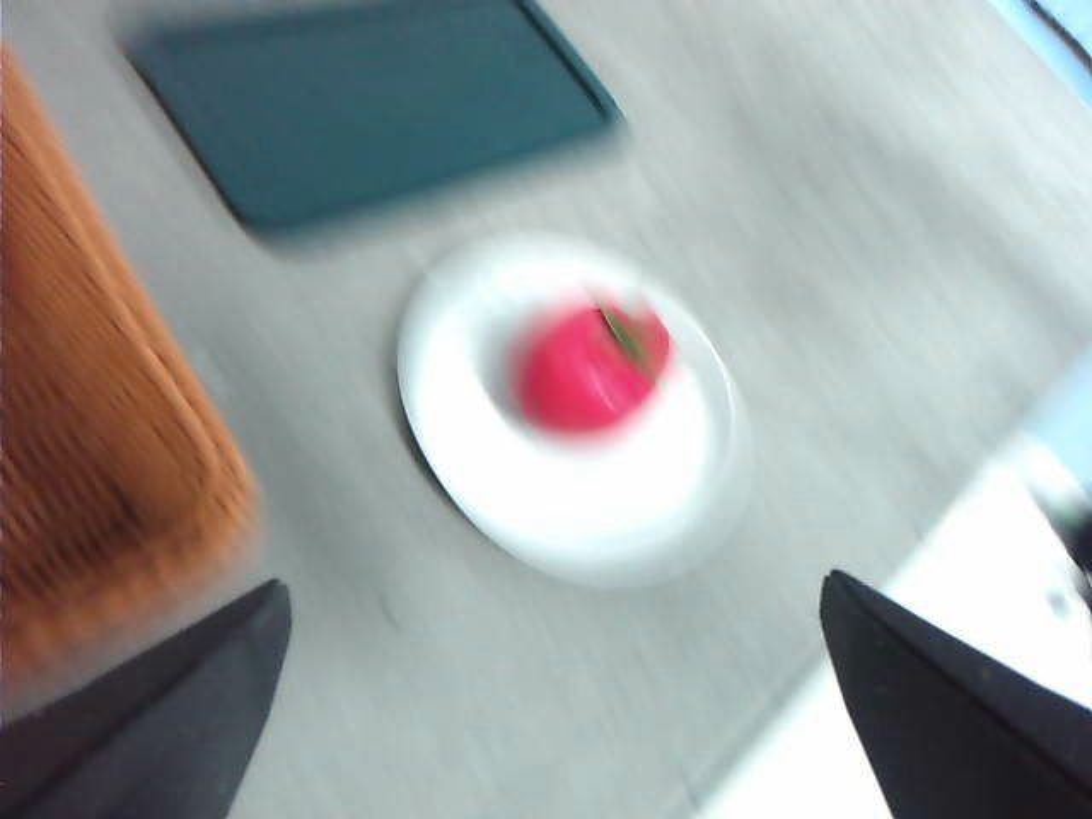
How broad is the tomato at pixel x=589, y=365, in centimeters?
roughly 7.2 cm
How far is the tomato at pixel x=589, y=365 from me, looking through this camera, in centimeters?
roughly 35.4 cm
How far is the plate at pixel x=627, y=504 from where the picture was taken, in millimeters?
roughly 398 mm
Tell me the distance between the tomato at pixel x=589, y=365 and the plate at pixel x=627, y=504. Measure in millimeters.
roughly 84 mm
